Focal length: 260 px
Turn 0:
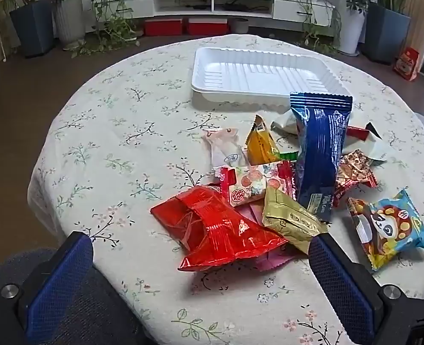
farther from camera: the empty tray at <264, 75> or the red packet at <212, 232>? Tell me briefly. Looks like the empty tray.
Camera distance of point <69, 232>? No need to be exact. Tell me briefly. Depth: 0.27 metres.
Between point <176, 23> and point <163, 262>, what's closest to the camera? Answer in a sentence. It looks like point <163, 262> is nearer.
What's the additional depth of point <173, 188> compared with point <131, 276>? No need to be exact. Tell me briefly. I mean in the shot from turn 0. 0.09 metres.
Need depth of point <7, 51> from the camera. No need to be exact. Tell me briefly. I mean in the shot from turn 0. Maybe 1.96 metres.
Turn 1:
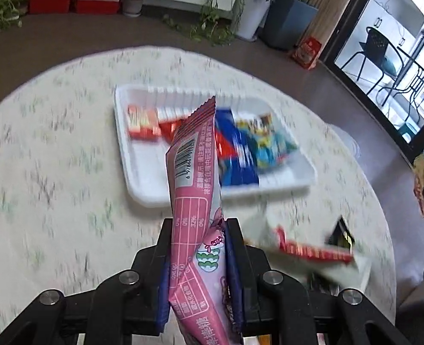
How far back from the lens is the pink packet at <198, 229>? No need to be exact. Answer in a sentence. The camera is 0.10 metres from the pink packet at <198, 229>.
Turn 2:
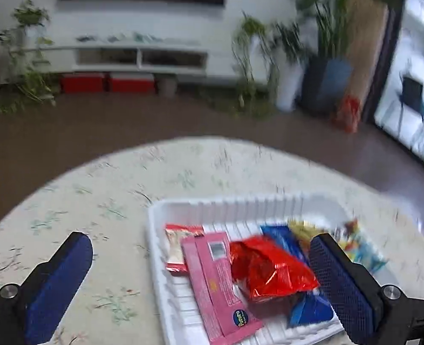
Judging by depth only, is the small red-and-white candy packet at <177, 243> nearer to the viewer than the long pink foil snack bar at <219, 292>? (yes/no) No.
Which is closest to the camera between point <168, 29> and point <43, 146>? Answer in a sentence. Point <43, 146> is in front.
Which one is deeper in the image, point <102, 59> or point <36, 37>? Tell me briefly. Point <102, 59>, by depth.
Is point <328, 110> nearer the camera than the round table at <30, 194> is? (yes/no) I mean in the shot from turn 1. No.
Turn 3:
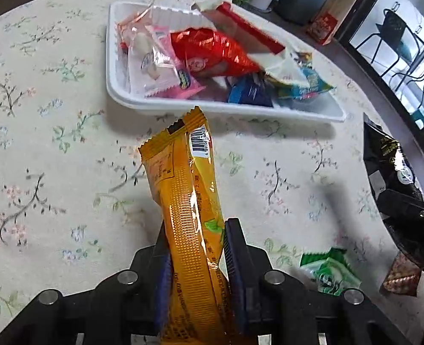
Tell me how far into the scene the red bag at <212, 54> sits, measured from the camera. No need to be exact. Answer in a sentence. It's about 0.22 metres away.
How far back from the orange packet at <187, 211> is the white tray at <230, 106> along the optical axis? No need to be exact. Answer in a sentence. That's about 0.11 metres.
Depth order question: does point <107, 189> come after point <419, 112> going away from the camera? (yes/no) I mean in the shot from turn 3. No.
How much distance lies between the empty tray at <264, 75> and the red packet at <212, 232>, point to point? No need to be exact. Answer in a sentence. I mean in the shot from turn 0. That's roughly 0.44 metres.
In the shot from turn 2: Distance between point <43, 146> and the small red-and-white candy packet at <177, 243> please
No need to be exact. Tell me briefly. approx 1.26 metres
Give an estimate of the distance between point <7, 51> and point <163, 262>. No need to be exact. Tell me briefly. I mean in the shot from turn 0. About 3.06 metres apart.
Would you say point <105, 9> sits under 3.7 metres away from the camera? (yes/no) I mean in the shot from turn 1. Yes.
